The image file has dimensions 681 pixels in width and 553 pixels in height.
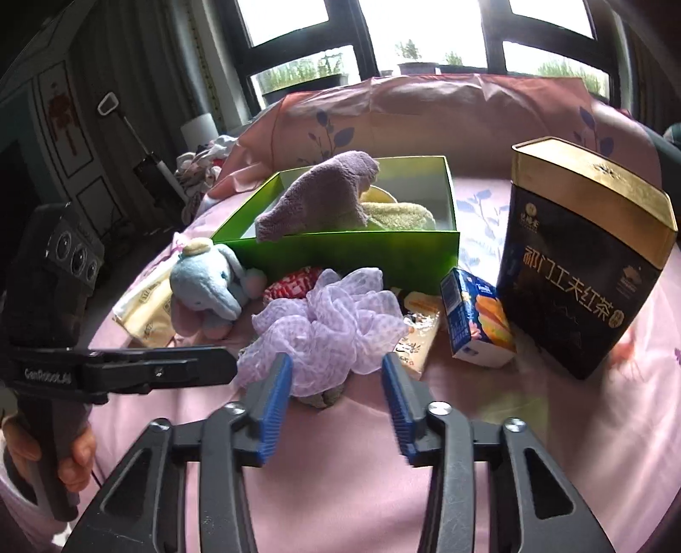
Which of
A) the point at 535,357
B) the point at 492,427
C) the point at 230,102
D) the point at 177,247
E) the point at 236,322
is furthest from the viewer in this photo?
the point at 230,102

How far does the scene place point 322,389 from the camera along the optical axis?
14.0 centimetres

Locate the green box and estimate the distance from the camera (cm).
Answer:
(341, 249), 23.0 cm

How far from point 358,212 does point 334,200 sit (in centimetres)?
2.5

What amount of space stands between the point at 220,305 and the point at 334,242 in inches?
4.56

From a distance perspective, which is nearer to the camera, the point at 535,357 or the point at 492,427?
the point at 492,427

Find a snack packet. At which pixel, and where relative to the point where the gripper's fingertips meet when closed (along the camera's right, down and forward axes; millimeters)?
[417, 336], offset (57, -4, 53)

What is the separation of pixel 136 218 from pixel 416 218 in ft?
8.05

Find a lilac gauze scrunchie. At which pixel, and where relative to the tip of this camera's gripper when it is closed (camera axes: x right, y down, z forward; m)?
(324, 323), offset (-0.009, -0.018, 0.017)

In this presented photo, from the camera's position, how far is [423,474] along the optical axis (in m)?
0.13

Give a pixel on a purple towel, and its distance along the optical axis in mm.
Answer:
[324,196], 235 mm

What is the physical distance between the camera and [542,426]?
124 millimetres

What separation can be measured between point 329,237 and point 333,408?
0.14 metres

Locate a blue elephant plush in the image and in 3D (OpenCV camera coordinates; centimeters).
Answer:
(204, 285), at (-11.7, -0.5, 21.0)

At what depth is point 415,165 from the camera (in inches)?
12.99

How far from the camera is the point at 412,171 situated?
339 mm

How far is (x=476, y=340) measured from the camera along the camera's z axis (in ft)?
0.49

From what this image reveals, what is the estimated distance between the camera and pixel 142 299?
0.843 ft

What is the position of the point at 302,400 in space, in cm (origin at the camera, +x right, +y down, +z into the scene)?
(-2.6, 8.0, 18.1)

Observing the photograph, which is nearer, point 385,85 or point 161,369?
point 161,369

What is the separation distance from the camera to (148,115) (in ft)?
3.22

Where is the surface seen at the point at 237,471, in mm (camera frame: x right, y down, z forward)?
(-26, 46, 52)

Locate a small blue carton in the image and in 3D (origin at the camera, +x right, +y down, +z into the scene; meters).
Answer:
(473, 323), at (0.089, 0.021, 0.156)
